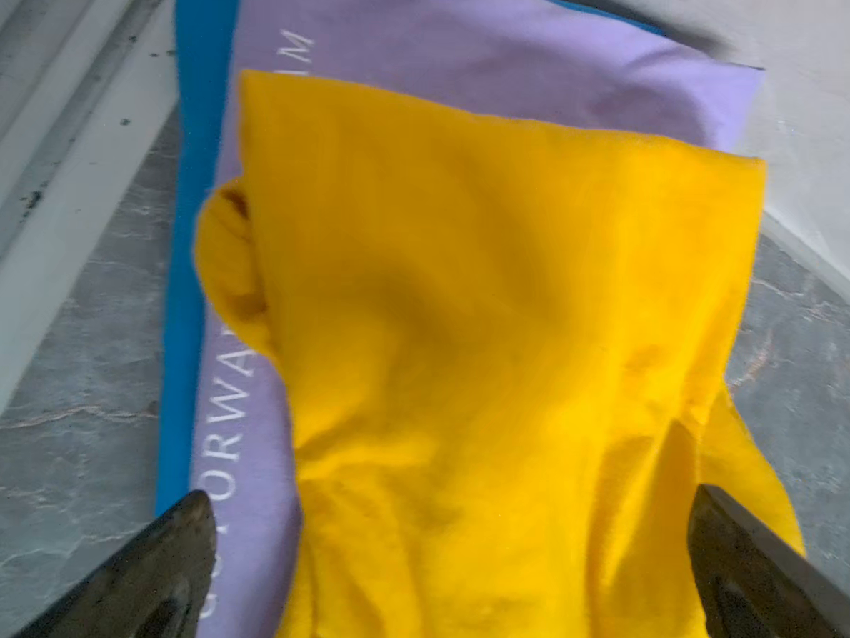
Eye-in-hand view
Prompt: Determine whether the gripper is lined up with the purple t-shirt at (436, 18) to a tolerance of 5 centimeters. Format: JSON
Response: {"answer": false}

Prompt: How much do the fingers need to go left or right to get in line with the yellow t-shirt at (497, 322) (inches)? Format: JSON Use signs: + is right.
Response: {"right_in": 0.4}

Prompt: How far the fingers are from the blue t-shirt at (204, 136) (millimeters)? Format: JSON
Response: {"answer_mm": 120}

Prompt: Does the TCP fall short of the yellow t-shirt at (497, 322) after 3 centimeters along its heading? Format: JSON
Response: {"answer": true}

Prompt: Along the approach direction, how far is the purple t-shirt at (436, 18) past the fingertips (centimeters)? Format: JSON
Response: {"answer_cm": 11.1}

